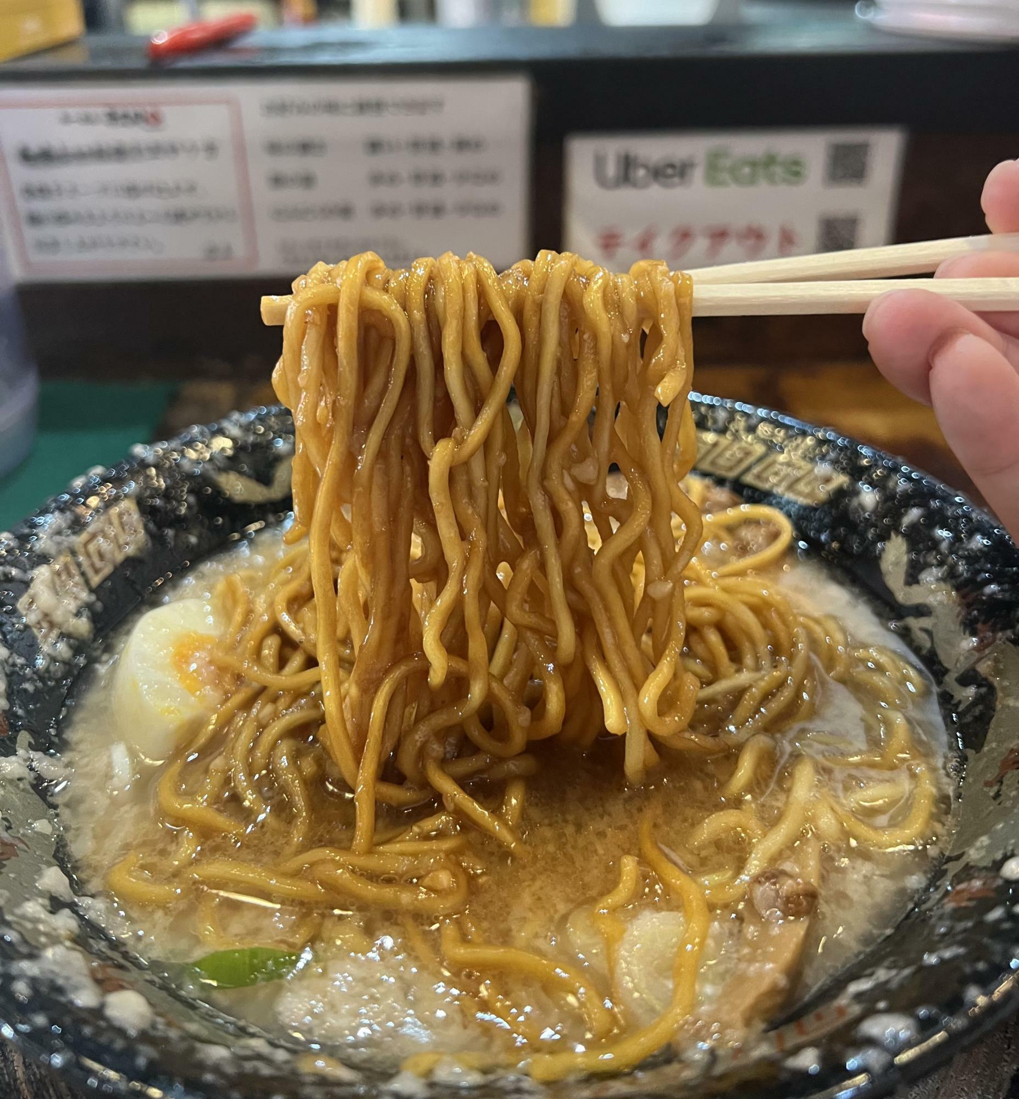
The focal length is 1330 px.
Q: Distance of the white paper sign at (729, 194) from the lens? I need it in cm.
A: 75.7 cm.
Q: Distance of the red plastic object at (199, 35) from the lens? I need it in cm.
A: 76.3 cm.
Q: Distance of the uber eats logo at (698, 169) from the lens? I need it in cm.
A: 75.0 cm.
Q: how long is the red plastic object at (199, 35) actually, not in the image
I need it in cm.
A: 6.4 cm.
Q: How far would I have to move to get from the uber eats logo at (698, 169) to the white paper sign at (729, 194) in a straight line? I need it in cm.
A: 2.3 cm.
